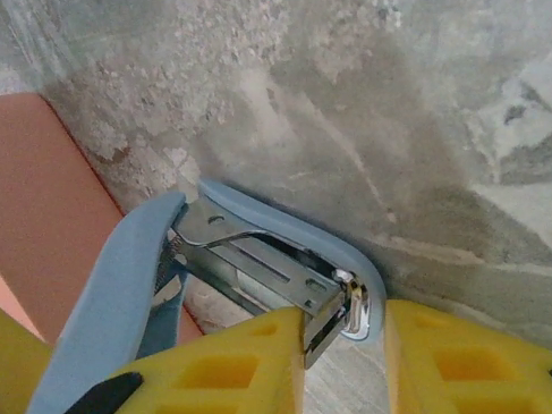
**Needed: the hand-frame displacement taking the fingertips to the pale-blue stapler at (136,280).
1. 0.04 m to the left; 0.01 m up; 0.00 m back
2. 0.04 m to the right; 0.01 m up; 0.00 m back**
1. 0.04 m to the left; 0.01 m up; 0.00 m back

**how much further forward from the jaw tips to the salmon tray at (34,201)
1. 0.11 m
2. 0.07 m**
2. 0.07 m

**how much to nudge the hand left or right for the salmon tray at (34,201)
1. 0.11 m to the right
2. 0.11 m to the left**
2. 0.11 m to the left

